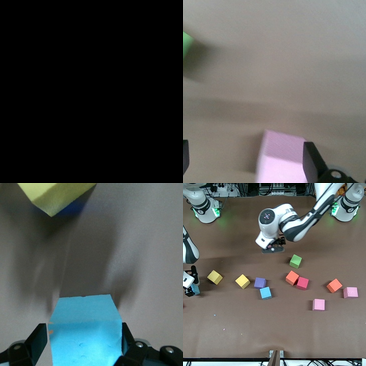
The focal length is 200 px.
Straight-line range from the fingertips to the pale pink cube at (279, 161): 9.6 cm.
